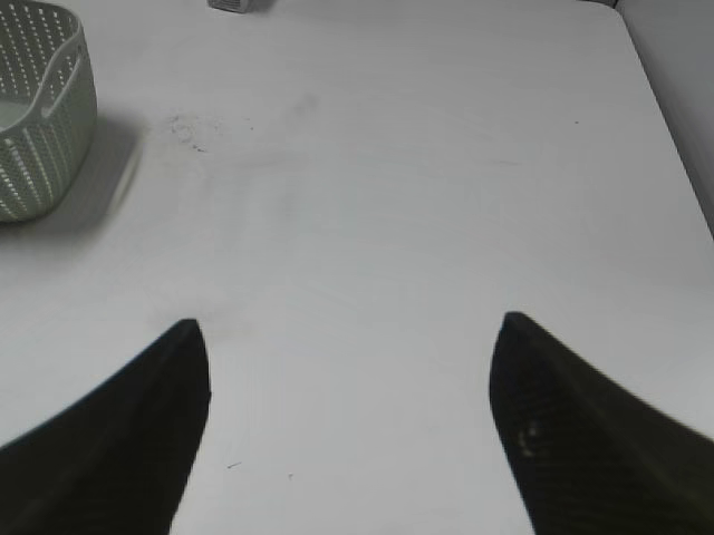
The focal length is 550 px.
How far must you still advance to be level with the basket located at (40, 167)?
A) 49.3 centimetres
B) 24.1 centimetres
B)
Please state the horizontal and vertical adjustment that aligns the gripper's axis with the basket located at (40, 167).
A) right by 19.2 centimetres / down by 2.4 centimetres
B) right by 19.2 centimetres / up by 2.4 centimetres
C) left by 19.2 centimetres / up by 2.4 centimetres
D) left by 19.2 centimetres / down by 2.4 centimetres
D)
